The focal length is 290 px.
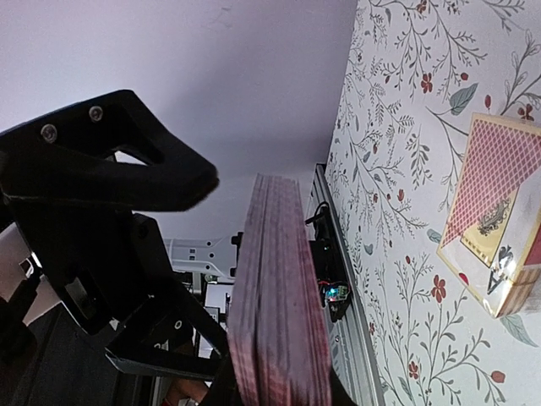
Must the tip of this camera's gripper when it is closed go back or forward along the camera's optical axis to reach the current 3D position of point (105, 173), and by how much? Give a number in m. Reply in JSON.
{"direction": "back", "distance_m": 0.027}

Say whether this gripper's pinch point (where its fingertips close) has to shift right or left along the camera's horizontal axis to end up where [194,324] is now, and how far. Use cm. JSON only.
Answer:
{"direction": "left", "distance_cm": 4.4}

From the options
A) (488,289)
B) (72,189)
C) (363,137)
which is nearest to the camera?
(72,189)

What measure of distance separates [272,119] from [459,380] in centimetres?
49.3

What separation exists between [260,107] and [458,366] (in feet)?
1.61

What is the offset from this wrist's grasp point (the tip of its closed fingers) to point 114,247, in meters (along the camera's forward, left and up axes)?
(0.041, 0.084, 0.028)

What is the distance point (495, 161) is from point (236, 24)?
0.45 m

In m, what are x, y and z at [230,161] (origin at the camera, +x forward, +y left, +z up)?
(0.584, 0.086, 0.081)

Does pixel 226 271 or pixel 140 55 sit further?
pixel 140 55

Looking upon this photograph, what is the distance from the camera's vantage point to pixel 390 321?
0.25m

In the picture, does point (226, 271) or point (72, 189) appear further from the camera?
point (226, 271)

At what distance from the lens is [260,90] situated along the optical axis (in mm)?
494

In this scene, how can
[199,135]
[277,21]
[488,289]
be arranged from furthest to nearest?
1. [199,135]
2. [277,21]
3. [488,289]

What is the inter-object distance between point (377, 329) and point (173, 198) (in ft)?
0.92

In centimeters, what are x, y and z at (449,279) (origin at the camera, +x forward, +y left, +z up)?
(17.0, -12.3, -5.4)

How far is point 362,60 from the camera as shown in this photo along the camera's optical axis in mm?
345

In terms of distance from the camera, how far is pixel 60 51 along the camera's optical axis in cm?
40.8

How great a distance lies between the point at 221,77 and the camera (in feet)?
1.57

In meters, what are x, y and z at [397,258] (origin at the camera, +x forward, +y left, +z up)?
(0.249, -0.117, -0.053)

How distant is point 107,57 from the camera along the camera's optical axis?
433 mm

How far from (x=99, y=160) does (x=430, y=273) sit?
22.0cm

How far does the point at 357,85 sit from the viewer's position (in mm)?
362

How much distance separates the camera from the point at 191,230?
2.312ft

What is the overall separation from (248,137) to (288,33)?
213mm

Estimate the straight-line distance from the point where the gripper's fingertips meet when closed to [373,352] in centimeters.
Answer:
23.5

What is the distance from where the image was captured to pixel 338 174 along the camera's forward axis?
445 millimetres

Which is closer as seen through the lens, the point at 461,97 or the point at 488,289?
the point at 488,289
